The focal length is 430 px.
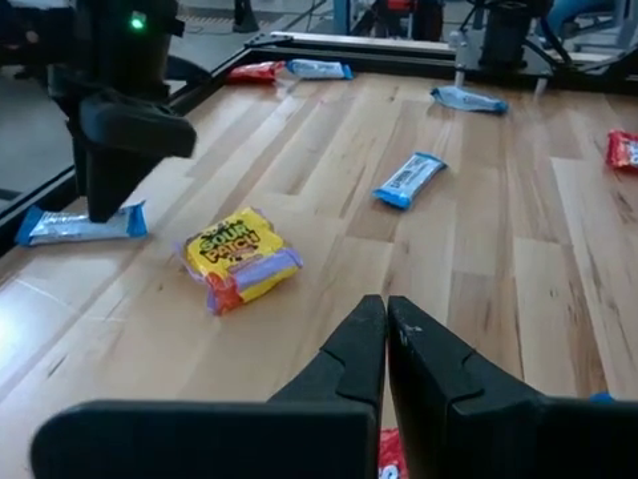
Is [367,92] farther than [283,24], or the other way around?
[283,24]

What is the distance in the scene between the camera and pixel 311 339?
0.838 feet

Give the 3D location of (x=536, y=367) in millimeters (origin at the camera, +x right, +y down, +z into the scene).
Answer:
(122, 72, 231)

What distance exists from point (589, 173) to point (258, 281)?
12.95 inches

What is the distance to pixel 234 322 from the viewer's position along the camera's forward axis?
26.8cm

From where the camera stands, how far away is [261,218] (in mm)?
319

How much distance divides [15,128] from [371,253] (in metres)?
3.006

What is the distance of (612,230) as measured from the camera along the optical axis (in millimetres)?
322

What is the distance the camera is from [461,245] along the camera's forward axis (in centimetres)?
31.7

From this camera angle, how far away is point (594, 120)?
480 millimetres

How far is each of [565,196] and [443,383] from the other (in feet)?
1.198

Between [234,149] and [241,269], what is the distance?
206 mm

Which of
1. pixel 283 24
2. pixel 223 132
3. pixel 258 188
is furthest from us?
pixel 283 24

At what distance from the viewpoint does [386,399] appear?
219 millimetres

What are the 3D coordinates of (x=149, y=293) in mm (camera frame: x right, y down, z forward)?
(-111, 36, 291)

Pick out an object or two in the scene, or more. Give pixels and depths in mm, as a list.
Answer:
- bar (81,226): 335 mm

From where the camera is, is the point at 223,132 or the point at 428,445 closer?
the point at 428,445

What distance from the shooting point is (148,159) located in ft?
0.980
